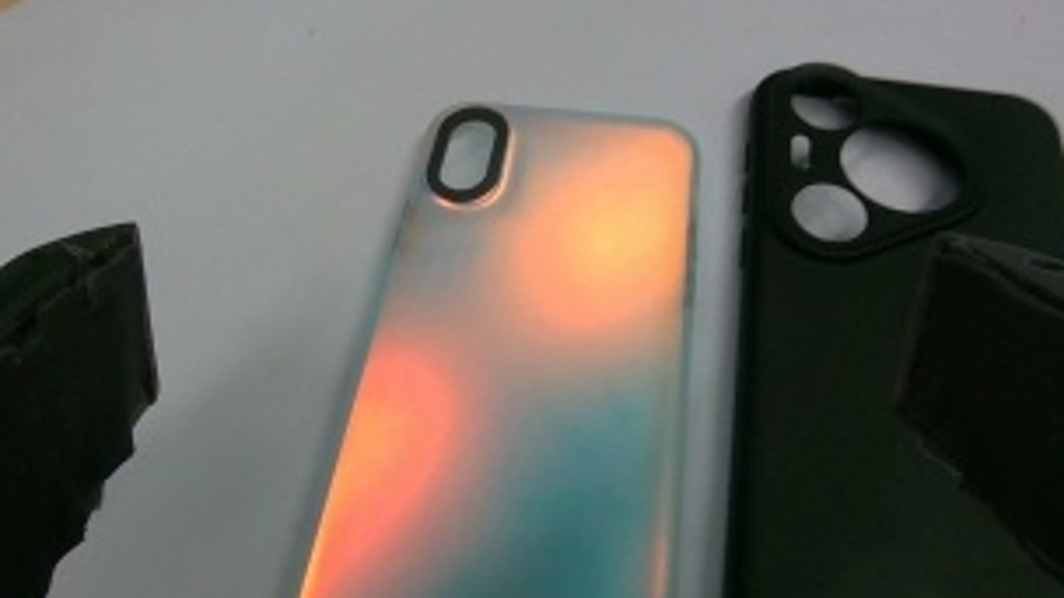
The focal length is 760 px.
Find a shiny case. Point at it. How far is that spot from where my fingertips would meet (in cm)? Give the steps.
Where the fingertips would meet: pixel (519, 278), depth ≈ 11.4 cm
Shiny case: pixel (519, 368), depth ≈ 17.9 cm
Forward = object depth - fingertip depth = 17.9 - 11.4 = 6.5 cm
Right of the fingertips ≈ 0.6 cm
Down from the fingertips ≈ 2.6 cm
Distance = sqrt(forward^2 + right^2 + down^2) = sqrt(6.5^2 + 0.6^2 + 2.6^2) = 7.0 cm
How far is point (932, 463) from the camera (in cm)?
15.4
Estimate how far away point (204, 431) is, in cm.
17.9
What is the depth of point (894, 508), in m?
0.15
